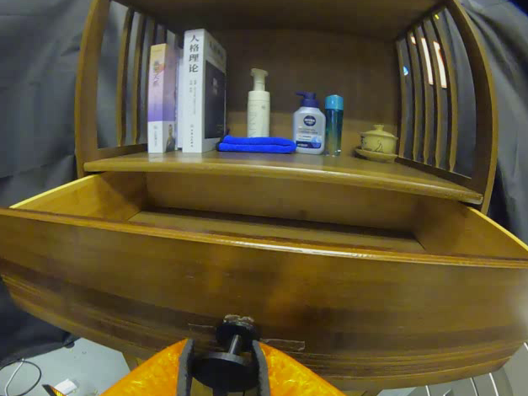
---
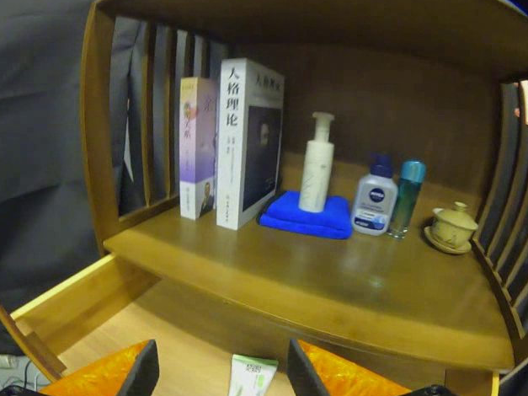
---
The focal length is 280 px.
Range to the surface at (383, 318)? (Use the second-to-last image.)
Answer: approximately 13 centimeters
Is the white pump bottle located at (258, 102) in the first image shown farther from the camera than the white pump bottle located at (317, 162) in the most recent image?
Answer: yes
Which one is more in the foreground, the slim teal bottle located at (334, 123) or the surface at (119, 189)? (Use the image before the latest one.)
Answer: the surface at (119, 189)
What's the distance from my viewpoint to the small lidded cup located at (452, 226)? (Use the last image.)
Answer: approximately 36 centimeters
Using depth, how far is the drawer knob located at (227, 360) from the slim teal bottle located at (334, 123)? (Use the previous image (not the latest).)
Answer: approximately 52 centimeters
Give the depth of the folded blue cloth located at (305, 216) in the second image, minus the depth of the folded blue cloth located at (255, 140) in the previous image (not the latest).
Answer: -8 centimeters
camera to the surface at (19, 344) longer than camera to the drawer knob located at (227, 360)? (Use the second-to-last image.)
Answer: yes
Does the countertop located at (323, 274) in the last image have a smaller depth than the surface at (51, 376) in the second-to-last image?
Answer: yes
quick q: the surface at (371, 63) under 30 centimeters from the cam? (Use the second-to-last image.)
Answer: no
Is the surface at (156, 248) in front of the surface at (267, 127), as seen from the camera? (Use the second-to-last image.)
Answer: yes
